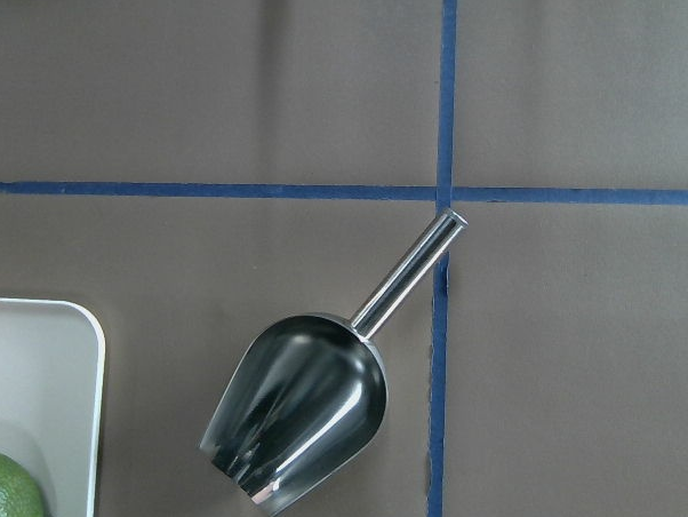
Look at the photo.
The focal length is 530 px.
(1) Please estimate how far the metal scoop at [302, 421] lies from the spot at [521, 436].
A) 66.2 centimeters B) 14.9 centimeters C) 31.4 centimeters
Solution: B
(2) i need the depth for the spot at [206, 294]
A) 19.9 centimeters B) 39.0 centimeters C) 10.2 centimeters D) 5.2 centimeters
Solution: B
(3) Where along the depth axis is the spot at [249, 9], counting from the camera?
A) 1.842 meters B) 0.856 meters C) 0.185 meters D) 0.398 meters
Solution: D
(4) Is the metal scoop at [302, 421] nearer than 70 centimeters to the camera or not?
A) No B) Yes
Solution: B
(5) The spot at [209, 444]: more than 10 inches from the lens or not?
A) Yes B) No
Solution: A
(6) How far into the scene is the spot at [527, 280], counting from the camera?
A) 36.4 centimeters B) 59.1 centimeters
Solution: A
